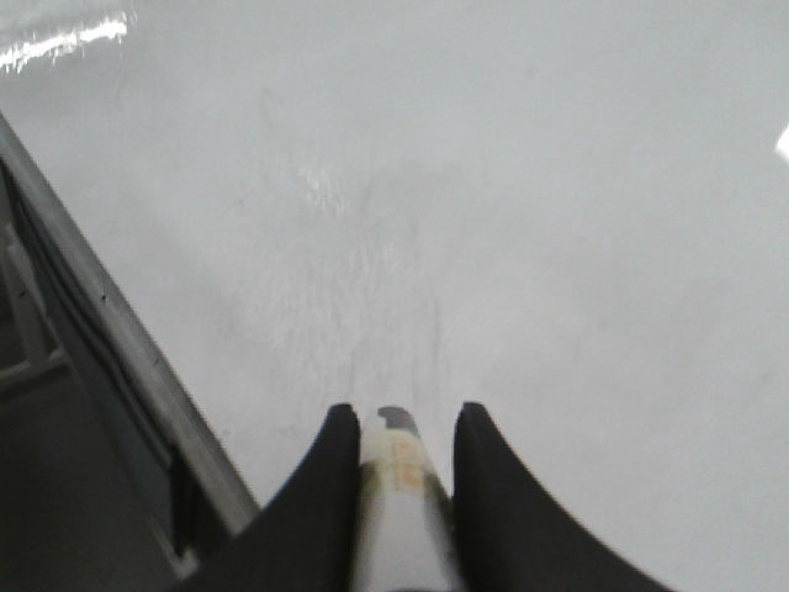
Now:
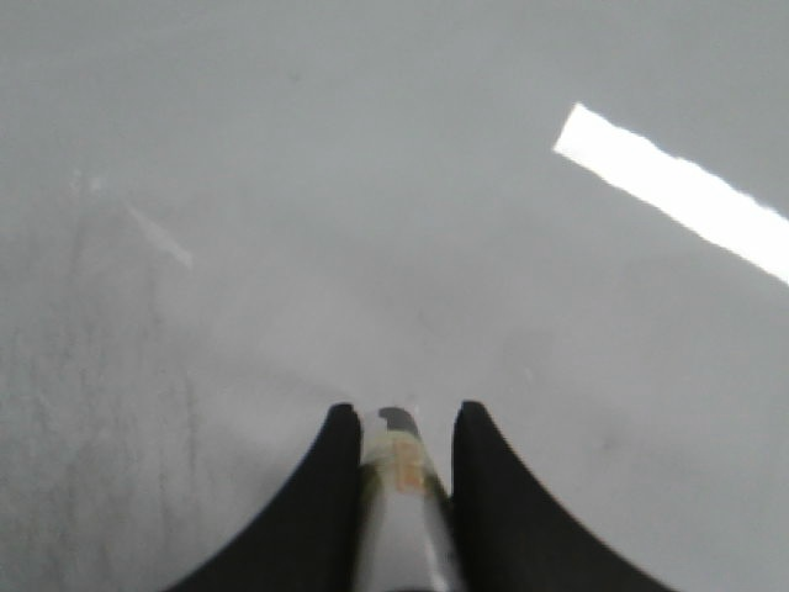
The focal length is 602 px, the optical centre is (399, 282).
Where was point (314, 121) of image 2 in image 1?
[543, 115]
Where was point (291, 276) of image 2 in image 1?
[515, 233]
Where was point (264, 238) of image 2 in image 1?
[497, 204]
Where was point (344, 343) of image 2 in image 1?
[554, 285]
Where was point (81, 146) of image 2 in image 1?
[369, 135]
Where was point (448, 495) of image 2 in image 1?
on the gripper
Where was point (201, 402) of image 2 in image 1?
[443, 321]
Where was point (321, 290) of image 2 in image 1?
[538, 244]
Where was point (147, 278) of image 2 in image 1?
[409, 230]
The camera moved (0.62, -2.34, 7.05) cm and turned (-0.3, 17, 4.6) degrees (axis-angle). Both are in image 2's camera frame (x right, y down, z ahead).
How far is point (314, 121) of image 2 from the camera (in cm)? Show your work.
Match in image 1: (543, 115)
Lens distortion: small
With the camera's turn undone = (543, 115) rotated by (0.3, -17, -4.6) degrees = (348, 112)
Disparity in x = 348 - 314 = 34 px
Pixels from centre = 348 - 399 = -51 px
Depth = (focal length · move right - pixels from centre · move ahead) / disparity = (602 · 0.62 - (-51) · 7.05) / 34 = (373.24 - (-359.55)) / 34 = 732.79 / 34 = 21.6 cm
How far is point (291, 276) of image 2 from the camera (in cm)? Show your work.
Match in image 1: (515, 233)
Lens distortion: small
With the camera's turn undone = (515, 233) rotated by (0.3, -17, -4.6) degrees = (331, 229)
Disparity in y = 229 - 276 = -47 px
Pixels from centre = 229 - 282 = -53 px
Depth = (focal length · move down - pixels from centre · move ahead) / disparity = (602 · (-2.34) - (-53) · 7.05) / (-47) = (-1408.68 - (-373.65)) / (-47) = -1035.03 / (-47) = 22.0 cm
